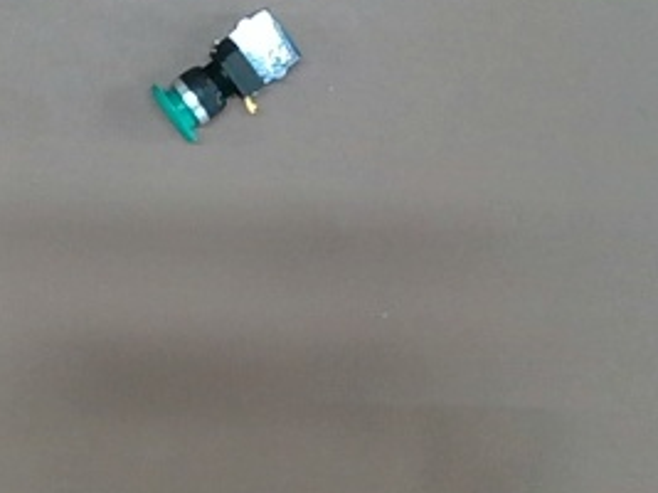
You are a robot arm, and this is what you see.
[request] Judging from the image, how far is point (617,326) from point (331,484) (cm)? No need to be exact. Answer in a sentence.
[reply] The distance separating point (617,326) and point (331,484) is roughly 19 cm.
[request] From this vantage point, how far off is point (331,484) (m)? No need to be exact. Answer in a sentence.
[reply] In camera coordinates, point (331,484) has a depth of 0.59 m.
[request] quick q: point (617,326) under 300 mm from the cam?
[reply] no
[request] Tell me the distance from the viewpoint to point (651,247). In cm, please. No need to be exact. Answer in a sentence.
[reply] The distance from the camera to point (651,247) is 59 cm.
